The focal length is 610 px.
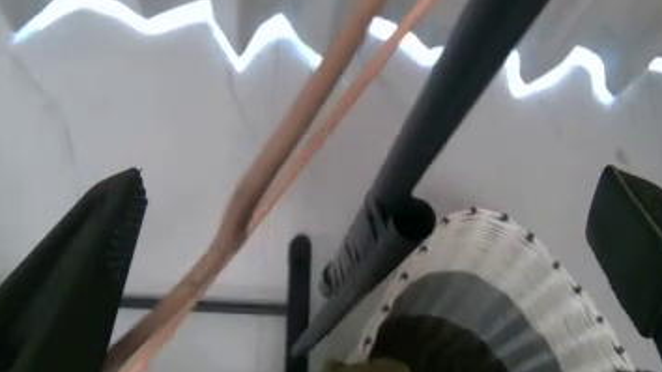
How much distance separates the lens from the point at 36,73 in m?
1.12

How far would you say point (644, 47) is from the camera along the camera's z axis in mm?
1187

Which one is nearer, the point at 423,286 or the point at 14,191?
the point at 423,286

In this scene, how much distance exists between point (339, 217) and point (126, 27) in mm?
563

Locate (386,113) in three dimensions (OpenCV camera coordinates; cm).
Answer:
(11.1, -14.6, 120.5)

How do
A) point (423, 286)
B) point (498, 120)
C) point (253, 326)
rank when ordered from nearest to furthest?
point (423, 286), point (253, 326), point (498, 120)

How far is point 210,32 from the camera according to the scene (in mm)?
1203

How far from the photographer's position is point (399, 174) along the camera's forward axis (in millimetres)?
305

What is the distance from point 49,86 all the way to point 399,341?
2.580 feet

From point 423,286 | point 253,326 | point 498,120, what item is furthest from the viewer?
point 498,120

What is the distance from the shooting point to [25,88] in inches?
43.69

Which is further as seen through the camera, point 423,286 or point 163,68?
point 163,68

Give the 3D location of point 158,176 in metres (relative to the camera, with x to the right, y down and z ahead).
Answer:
(-0.314, -0.017, 1.091)

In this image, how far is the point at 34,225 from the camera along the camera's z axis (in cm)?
102.8

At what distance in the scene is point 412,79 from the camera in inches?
48.84

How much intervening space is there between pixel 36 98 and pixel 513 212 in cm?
92.9

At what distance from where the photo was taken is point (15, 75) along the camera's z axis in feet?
3.66

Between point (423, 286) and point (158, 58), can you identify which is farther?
point (158, 58)

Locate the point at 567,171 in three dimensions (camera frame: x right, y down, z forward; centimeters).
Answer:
(48.1, -3.1, 122.1)

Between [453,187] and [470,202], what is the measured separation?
0.04m

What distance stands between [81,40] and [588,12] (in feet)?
3.15

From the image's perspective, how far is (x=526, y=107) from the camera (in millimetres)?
1257

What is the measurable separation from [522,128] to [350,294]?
0.86 m
